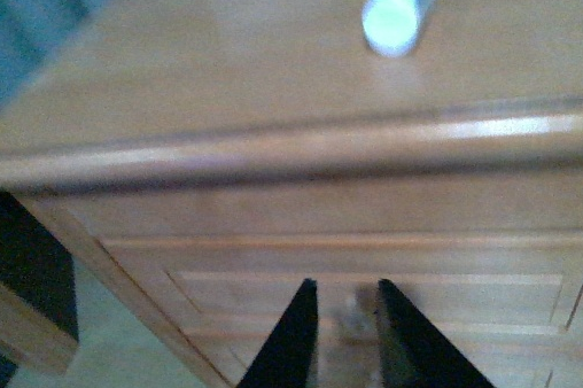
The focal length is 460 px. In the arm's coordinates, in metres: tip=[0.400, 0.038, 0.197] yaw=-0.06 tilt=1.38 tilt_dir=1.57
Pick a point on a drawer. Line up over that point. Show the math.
Drawer: pixel (477, 297)
Spot straight below the gripper: (367, 371)
Offset right in the image: about 0.058 m
Offset up in the image: about 0.120 m
Image right, in the arm's axes = (cos(yaw), sin(yaw)) = (cos(-0.06), sin(-0.06)) = (0.998, -0.060)
Image up, in the arm's axes = (-sin(yaw), cos(yaw)) = (0.060, 0.998)
Move = offset right * image right + offset up * image up = 0.058 * (0.998, -0.060) + 0.120 * (0.060, 0.998) = (0.065, 0.116) m
Target = tip + move = (0.400, 0.038) + (0.065, 0.116) = (0.465, 0.154) m
Distance to move = sqrt(0.065^2 + 0.116^2) = 0.133 m
Lined up before moving (within 0.02 m)? 0.133 >= 0.02, so no
